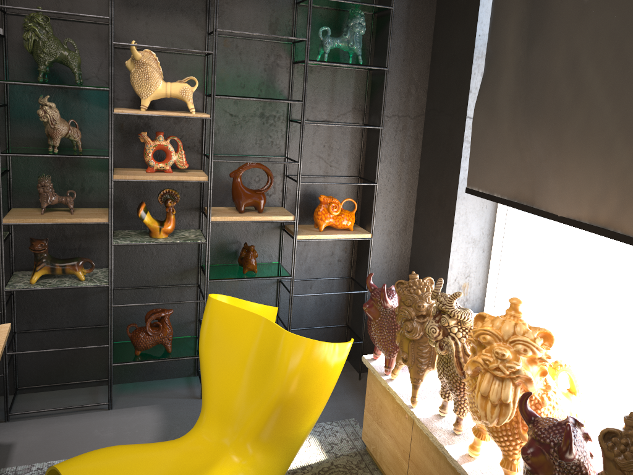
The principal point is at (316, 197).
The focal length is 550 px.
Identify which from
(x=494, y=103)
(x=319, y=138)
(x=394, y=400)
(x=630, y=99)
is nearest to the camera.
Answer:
(x=630, y=99)

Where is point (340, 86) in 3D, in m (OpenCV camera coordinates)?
(0.15, -0.68, 3.35)

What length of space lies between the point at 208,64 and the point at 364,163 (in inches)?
45.1

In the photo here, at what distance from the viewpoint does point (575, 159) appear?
2.23 m

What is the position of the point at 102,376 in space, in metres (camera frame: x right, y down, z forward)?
(-1.26, 1.05, 3.21)

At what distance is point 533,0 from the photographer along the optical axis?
98.0 inches

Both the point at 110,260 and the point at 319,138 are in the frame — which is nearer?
the point at 110,260

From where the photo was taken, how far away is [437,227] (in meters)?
3.23

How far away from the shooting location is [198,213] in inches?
127

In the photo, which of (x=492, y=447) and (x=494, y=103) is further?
(x=494, y=103)

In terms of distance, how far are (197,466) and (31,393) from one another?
159 cm

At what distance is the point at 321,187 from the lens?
344 cm

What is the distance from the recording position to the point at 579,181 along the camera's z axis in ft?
7.28

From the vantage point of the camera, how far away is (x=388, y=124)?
331 centimetres

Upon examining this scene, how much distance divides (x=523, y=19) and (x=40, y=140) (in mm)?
2500

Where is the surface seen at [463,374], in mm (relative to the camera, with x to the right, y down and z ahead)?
(536, 644, 1995)

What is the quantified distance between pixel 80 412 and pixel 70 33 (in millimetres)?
2007

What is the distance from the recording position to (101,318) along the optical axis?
3.14 metres

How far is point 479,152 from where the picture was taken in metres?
2.86

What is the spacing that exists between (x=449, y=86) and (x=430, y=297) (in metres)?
1.40

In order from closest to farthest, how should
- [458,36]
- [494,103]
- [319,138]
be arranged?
[494,103]
[458,36]
[319,138]

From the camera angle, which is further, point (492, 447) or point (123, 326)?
point (123, 326)

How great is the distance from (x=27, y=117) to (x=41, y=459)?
5.49 feet
